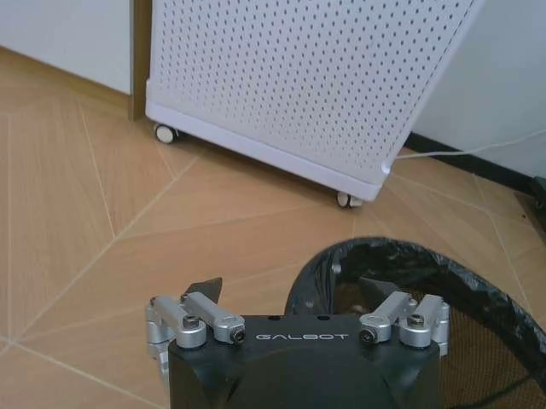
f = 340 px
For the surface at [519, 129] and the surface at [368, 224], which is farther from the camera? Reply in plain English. The surface at [519, 129] is further.
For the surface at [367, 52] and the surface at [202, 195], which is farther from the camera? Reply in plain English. The surface at [202, 195] is further.
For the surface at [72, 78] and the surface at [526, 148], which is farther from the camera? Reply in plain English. The surface at [526, 148] is further.
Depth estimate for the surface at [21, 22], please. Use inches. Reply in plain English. I'd say 29.6 inches.
